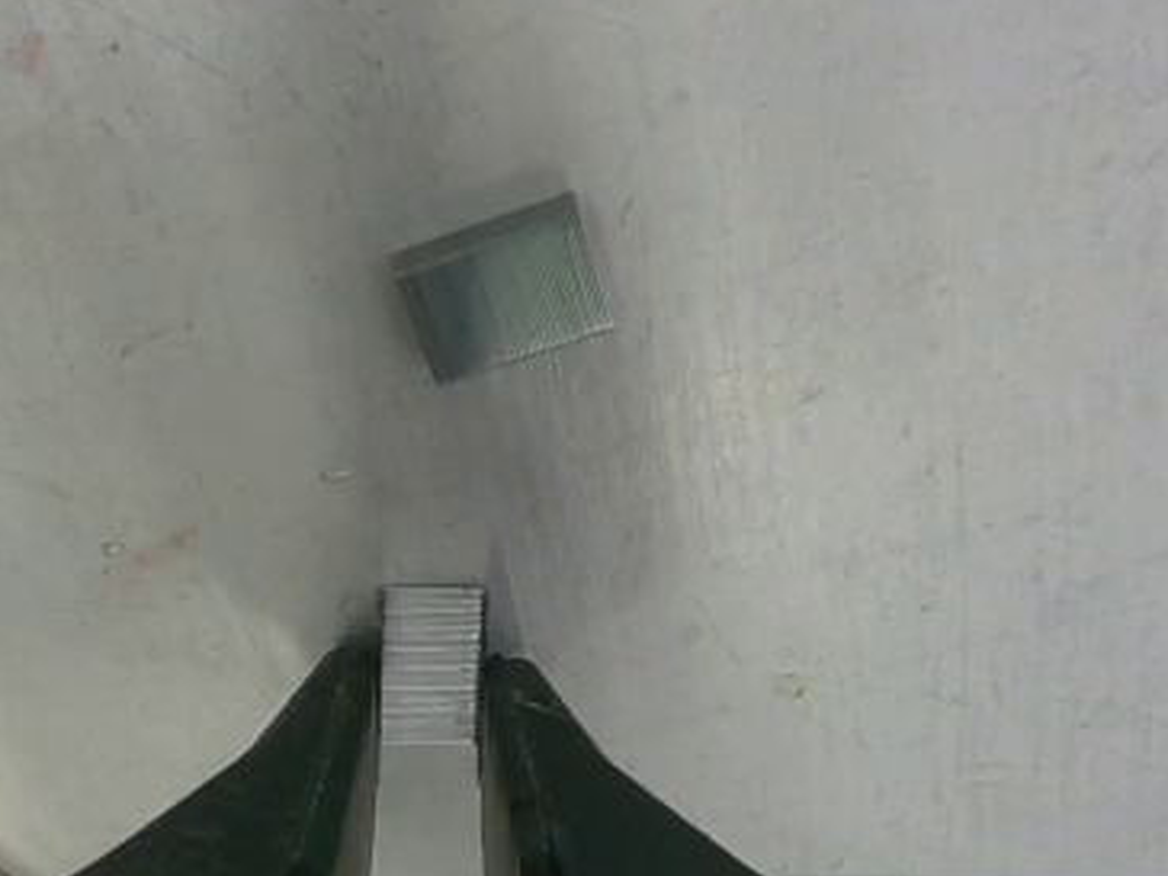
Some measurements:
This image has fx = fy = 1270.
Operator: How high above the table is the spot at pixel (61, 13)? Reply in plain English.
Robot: It's 0.0 centimetres up.
